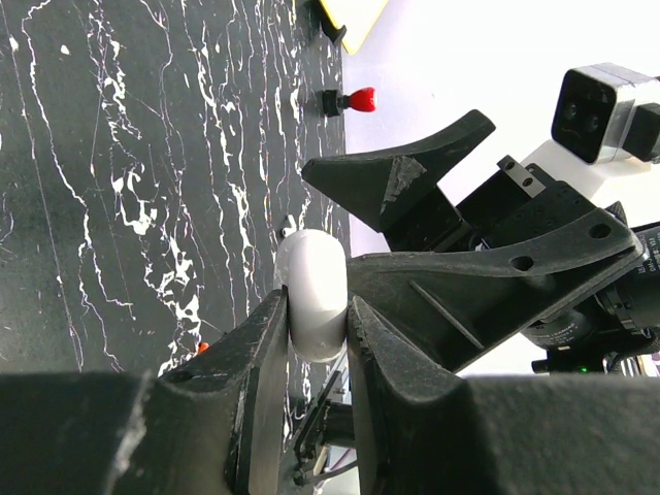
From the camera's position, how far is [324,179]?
247 millimetres

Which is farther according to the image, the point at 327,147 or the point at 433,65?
the point at 433,65

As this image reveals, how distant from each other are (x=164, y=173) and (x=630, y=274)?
0.976ft

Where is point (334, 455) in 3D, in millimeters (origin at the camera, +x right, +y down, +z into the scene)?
(21, 354, 695)

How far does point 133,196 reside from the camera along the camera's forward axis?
0.833ft

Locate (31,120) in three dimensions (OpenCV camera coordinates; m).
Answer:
(-0.139, -0.062, 0.191)

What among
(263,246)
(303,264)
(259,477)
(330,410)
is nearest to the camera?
(259,477)

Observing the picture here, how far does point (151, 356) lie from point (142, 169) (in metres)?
0.124

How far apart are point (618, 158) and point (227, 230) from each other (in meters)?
0.285

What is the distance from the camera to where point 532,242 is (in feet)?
0.561

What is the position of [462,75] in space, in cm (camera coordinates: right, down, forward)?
(23.8, -29.7, 68.3)

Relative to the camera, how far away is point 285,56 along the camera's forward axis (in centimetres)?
47.4

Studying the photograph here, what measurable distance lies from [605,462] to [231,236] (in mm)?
352

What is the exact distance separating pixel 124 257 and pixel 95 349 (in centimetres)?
5.6

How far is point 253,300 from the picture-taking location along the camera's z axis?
16.10 inches

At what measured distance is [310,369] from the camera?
57.8 centimetres

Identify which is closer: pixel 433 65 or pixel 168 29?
pixel 168 29

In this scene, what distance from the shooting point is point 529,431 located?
34 millimetres

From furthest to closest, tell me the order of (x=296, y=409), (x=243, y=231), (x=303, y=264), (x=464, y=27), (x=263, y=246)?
1. (x=464, y=27)
2. (x=296, y=409)
3. (x=263, y=246)
4. (x=243, y=231)
5. (x=303, y=264)

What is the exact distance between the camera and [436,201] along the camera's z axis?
0.261 metres

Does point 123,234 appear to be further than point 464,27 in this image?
No

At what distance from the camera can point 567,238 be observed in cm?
16.7

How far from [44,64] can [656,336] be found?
15.18 inches
